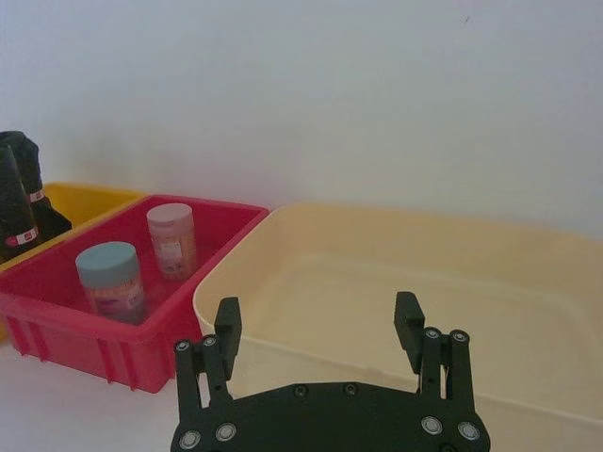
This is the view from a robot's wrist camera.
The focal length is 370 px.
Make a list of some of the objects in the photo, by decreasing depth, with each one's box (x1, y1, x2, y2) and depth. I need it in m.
- yellow plastic bin: [0, 183, 144, 341]; 0.534 m
- beige plastic bin: [194, 203, 603, 452]; 0.430 m
- jar with pink lid: [147, 203, 197, 280]; 0.400 m
- jar with blue lid: [75, 241, 145, 325]; 0.311 m
- red plastic bin: [0, 196, 268, 393]; 0.283 m

